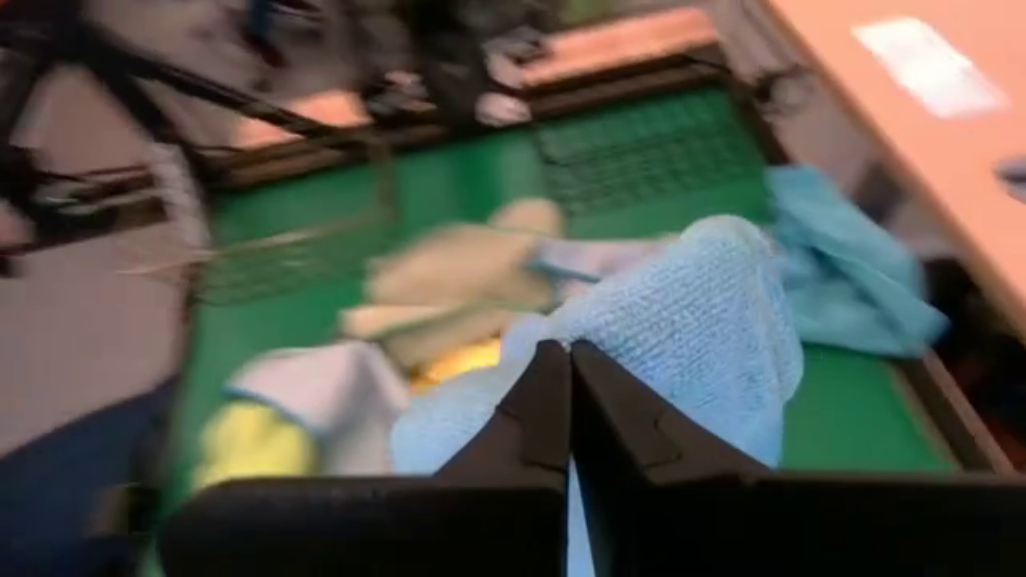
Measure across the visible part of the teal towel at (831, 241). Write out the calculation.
Physical span ≈ 21.4 cm
Endpoints: (796, 168), (887, 355)
Span in the image = √((887 - 796)² + (355 - 168)²) = 208 px
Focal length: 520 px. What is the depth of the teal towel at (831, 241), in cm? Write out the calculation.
Depth = focal length · physical span / span in the image = 520 · 21.4 / 208 = 53.5 cm
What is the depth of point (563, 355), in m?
0.096
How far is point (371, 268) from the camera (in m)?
0.634
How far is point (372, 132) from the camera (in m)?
0.725
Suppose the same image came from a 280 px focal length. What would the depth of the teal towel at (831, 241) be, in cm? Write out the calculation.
Depth = focal length · physical span / span in the image = 280 · 21.4 / 208 = 28.8 cm
